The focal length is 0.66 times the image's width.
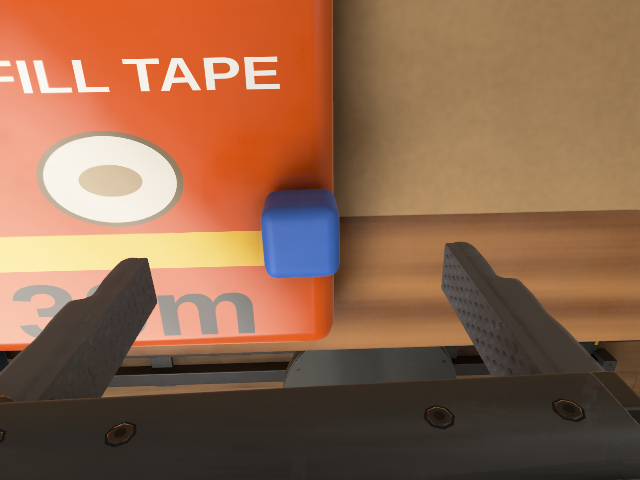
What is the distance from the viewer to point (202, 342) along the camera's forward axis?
0.25 metres

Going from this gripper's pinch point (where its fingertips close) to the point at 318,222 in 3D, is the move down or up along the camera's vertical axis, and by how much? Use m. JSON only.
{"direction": "up", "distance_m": 0.020}

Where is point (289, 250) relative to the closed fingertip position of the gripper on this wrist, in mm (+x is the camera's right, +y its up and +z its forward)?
(-5, 8, 25)

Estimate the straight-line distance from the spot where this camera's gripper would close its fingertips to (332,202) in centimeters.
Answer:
4.4

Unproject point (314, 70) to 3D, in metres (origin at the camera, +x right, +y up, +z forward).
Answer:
(-0.002, 0.077, 0.193)

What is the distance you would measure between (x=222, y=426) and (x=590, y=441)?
55mm

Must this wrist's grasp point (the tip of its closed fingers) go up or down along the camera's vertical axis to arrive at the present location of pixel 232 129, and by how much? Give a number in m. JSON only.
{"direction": "up", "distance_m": 0.065}

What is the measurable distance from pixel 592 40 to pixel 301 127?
161 millimetres

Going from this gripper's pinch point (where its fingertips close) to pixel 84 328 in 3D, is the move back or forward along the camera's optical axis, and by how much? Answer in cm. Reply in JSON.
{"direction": "back", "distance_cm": 4.6}

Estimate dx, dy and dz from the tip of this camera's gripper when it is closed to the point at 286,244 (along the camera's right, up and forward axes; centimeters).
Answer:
(-0.6, 1.1, 2.4)

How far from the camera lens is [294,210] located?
18.4 cm

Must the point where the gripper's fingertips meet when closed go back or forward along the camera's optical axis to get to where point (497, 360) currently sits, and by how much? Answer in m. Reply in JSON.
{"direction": "back", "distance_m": 0.046}

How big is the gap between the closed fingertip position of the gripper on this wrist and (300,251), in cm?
2.7

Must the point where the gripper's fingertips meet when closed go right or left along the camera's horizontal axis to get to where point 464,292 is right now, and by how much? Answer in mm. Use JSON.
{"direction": "right", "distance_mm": 55}

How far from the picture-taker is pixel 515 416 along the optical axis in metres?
0.07

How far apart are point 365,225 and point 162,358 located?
1.13 meters

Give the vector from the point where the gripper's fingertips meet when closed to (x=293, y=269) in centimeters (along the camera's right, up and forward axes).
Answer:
(-0.4, -0.1, 2.9)

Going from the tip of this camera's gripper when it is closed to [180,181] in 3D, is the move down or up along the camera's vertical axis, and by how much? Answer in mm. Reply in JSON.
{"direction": "up", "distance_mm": 41}

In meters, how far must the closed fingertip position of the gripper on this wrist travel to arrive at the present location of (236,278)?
0.08

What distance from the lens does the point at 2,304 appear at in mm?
233
